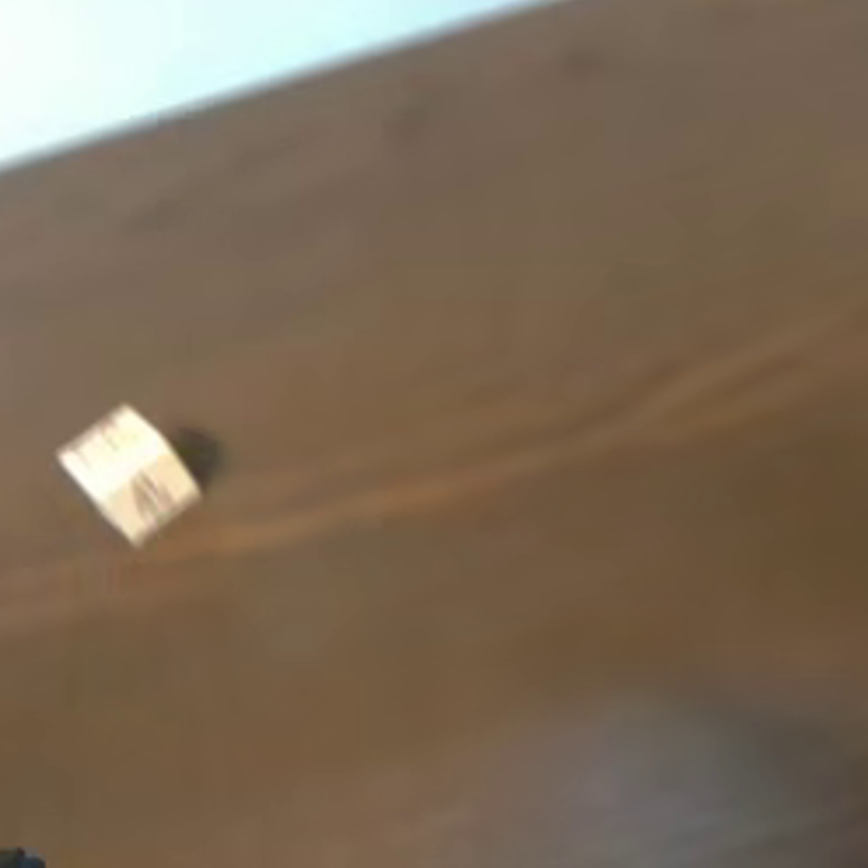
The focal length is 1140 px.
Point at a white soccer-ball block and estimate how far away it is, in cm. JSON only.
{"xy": [127, 470], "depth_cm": 38.9}
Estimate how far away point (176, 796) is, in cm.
33.2
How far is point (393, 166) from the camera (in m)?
0.536
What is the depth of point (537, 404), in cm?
41.0
